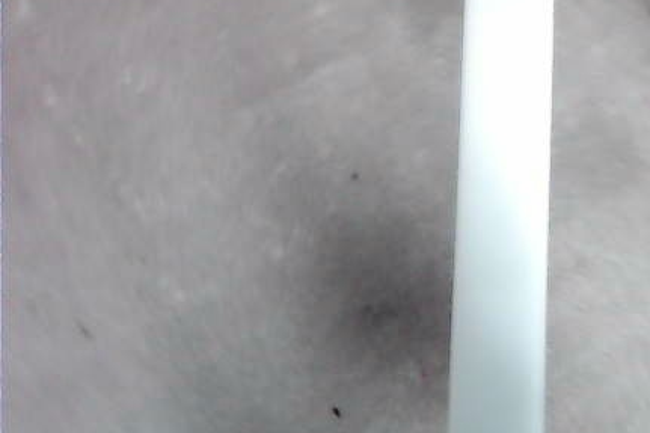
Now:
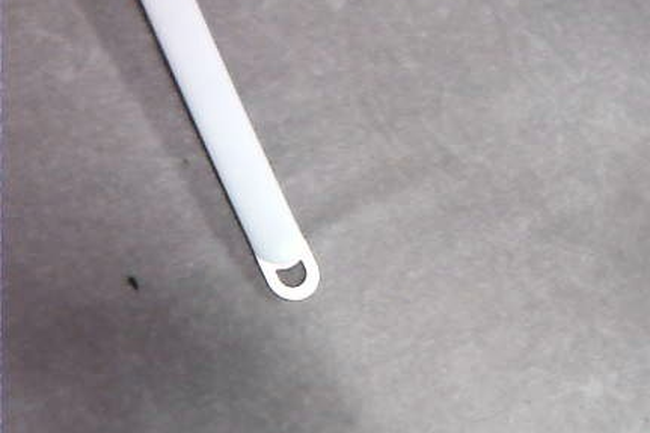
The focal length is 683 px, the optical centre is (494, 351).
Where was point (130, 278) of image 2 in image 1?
[334, 408]
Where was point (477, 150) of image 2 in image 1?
[611, 248]
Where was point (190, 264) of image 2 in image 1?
[376, 391]
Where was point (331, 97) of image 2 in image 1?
hidden
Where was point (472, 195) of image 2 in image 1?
[608, 292]
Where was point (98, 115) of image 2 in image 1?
[303, 279]
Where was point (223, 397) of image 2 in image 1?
out of view
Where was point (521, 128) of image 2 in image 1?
out of view
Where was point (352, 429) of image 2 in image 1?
out of view
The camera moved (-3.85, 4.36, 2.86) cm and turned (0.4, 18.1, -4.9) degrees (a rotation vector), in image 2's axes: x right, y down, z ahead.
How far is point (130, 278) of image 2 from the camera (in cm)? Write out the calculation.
In image 1: (334, 408)
Lens distortion: small
Corrected for the turn = (334, 408) rotated by (-0.4, -18.1, 4.9) degrees = (74, 395)
Parallax in y = 395 − 278 = 117 px
Pixels from centre = 395 − 351 = 44 px
Depth = (focal length × move down − pixels from centre × move ahead) ÷ parallax = (683 × 4.36 − 44 × 2.86) ÷ 117 = (2977.88 − 125.84) ÷ 117 = 2852.04 ÷ 117 = 24.4 cm
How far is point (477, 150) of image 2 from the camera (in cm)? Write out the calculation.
In image 1: (611, 248)
Lens distortion: small
Corrected for the turn = (611, 248) rotated by (-0.4, -18.1, 4.9) degrees = (402, 255)
Parallax in y = 255 − 150 = 105 px
Pixels from centre = 255 − 351 = -96 px
Depth = (focal length × move down − pixels from centre × move ahead) ÷ parallax = (683 × 4.36 − (-96) × 2.86) ÷ 105 = (2977.88 − (-274.56)) ÷ 105 = 3252.44 ÷ 105 = 31.0 cm
